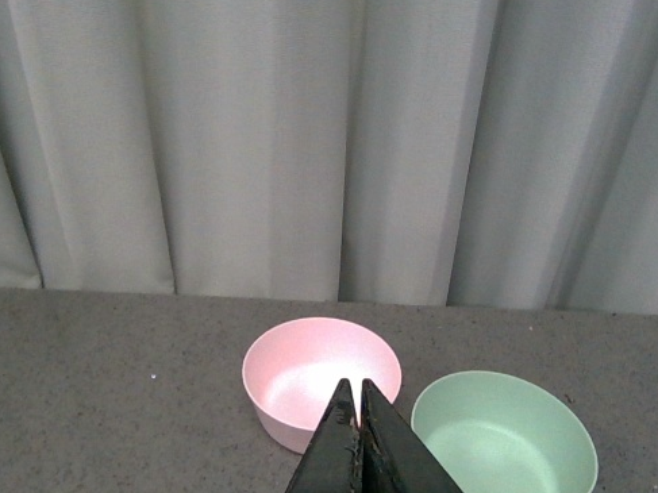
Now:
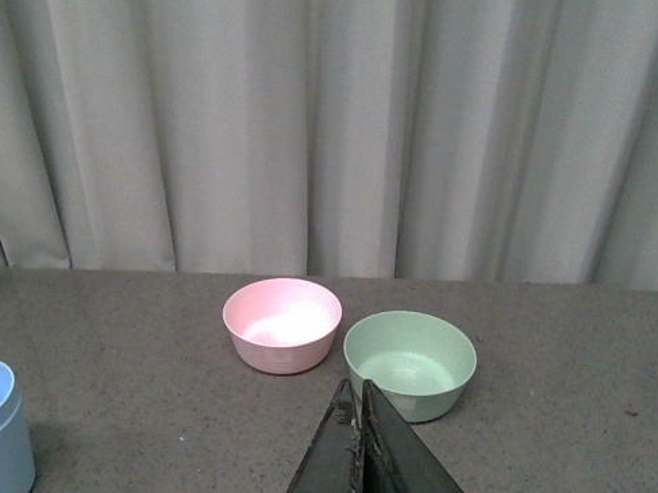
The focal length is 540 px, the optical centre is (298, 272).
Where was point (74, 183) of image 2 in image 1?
[43, 184]
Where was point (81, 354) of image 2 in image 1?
[52, 421]
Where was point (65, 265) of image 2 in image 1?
[34, 284]
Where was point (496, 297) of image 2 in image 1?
[578, 335]
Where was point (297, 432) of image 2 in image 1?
out of view
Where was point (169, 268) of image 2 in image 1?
[166, 289]
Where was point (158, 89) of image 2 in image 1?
[152, 63]
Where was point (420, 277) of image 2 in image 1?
[476, 302]
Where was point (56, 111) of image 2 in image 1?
[14, 90]
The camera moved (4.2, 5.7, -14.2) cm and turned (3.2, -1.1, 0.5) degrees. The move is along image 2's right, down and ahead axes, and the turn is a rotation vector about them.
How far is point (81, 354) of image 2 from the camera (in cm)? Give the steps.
Match in image 1: (52, 421)
Lens distortion: small
Without the rotation = (52, 421) rotated by (-3.2, 1.1, -0.5) degrees = (62, 455)
Parallax in y = 455 - 354 = 101 px
Pixels from centre = 455 - 272 = 183 px
Depth = (focal length * move down - pixels from centre * move ahead) / parallax = (540 * 5.7 - 183 * (-14.2)) / 101 = (3078 - (-2598.6)) / 101 = 5676.6 / 101 = 56.2 cm
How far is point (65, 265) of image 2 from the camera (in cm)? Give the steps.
Match in image 1: (34, 284)
Lens distortion: small
Without the rotation = (34, 284) rotated by (-3.2, 1.1, -0.5) degrees = (46, 316)
Parallax in y = 316 - 265 = 51 px
Pixels from centre = 316 - 272 = 44 px
Depth = (focal length * move down - pixels from centre * move ahead) / parallax = (540 * 5.7 - 44 * (-14.2)) / 51 = (3078 - (-624.8)) / 51 = 3702.8 / 51 = 72.6 cm
